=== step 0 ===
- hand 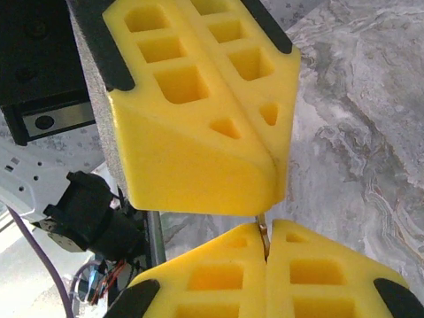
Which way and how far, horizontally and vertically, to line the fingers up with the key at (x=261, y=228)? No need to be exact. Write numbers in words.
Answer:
Zero centimetres left; one centimetre up.
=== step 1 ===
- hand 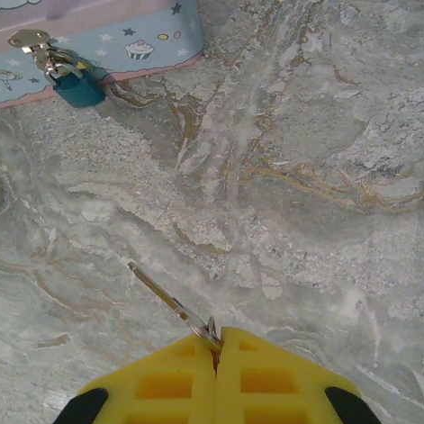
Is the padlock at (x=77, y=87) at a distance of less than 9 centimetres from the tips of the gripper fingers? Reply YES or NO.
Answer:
NO.
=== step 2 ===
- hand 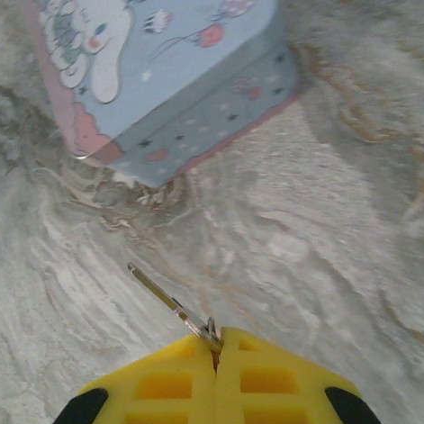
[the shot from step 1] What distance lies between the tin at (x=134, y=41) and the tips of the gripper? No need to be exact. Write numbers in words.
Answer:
Eighteen centimetres.
